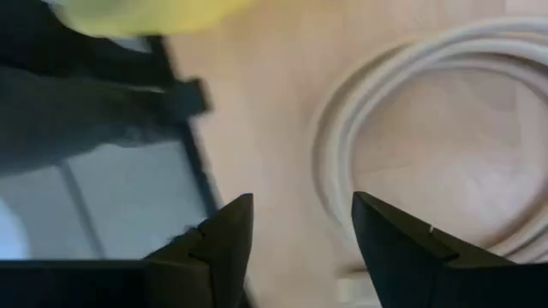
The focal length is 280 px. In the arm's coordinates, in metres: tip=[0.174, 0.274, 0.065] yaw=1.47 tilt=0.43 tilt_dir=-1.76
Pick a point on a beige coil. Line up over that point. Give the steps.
Beige coil: pixel (411, 129)
Going straight down, the gripper lands at: (337, 154)
Error right in the picture ~ 0.037 m
Error up in the picture ~ 0.019 m
Picture right, in the arm's axes = (cos(yaw), sin(yaw)) = (cos(1.47), sin(1.47)) = (0.101, 0.995)
Picture up, in the arm's axes = (-sin(yaw), cos(yaw)) = (-0.995, 0.101)
Move = error right * picture right + error up * picture up = 0.037 * (0.101, 0.995) + 0.019 * (-0.995, 0.101) = (-0.015, 0.039) m
Goal = tip + move = (0.174, 0.274) + (-0.015, 0.039) = (0.159, 0.313) m
Length of the move = sqrt((-0.015)**2 + 0.039**2) = 0.042 m
Lined up before the move (within 0.02 m)? 0.042 >= 0.02, so no
